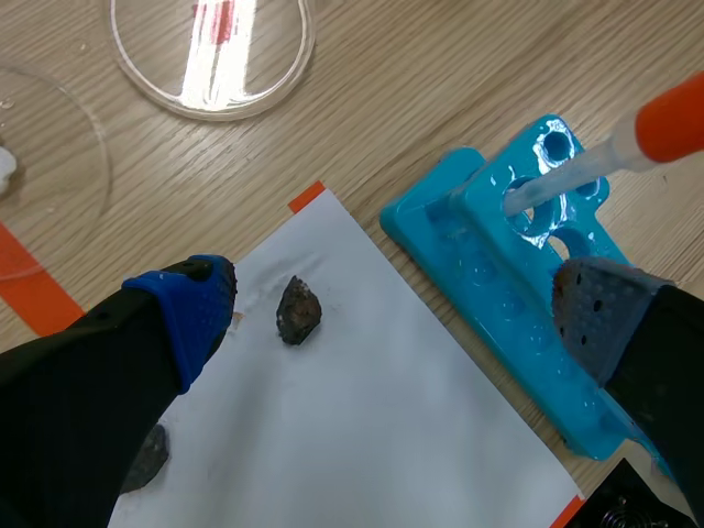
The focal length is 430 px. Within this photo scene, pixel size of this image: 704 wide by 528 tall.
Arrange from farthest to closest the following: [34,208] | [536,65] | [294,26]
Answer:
[536,65] → [294,26] → [34,208]

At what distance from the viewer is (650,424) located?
0.083 metres

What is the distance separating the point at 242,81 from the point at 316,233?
7.9cm

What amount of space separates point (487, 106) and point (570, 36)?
0.220 ft

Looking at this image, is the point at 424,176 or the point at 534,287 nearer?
the point at 534,287

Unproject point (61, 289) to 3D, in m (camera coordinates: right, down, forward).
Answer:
(-0.125, 0.007, 0.181)

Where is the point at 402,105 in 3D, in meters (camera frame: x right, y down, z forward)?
(0.023, -0.083, 0.215)

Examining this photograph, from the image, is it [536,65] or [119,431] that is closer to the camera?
[119,431]

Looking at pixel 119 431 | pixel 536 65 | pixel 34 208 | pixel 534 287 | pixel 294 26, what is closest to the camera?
pixel 119 431

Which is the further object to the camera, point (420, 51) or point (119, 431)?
point (420, 51)

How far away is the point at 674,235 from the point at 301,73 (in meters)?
0.223

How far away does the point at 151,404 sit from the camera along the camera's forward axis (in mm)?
85

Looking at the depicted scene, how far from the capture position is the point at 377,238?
0.209m

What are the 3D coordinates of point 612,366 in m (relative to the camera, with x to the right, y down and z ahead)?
(0.055, 0.020, 0.092)

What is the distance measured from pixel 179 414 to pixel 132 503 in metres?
0.041

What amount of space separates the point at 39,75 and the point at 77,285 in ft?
0.302

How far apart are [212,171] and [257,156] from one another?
0.021 metres

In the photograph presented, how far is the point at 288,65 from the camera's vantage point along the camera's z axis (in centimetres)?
20.5

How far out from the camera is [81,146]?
18.5 centimetres

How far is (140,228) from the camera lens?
0.618ft

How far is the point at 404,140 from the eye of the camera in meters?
0.214

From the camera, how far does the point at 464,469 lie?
21.0 cm

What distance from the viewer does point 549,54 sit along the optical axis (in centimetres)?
23.3
